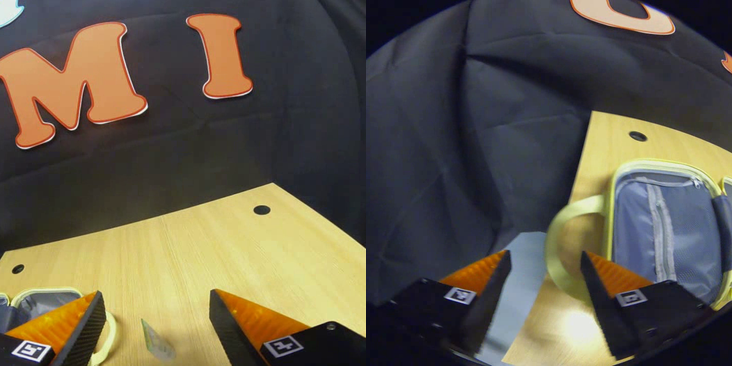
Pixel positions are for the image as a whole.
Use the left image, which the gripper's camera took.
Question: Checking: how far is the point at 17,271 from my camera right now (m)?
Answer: It's about 0.534 m away.

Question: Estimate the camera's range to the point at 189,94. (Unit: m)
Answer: 0.555 m from the camera.

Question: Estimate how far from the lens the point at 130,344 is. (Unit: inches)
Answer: 12.3 in from the camera.

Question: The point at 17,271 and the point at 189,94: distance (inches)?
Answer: Estimated: 32.5 in.

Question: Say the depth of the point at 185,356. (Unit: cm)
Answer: It's about 28.2 cm away.

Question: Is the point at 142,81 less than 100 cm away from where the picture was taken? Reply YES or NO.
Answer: YES

